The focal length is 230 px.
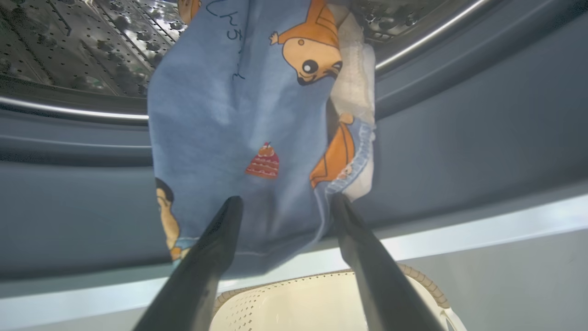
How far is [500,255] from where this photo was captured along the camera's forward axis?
32.1cm

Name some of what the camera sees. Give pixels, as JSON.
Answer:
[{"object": "grey gasket", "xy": [459, 138]}, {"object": "steel drum", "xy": [69, 37]}, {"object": "clothes", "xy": [248, 128]}]
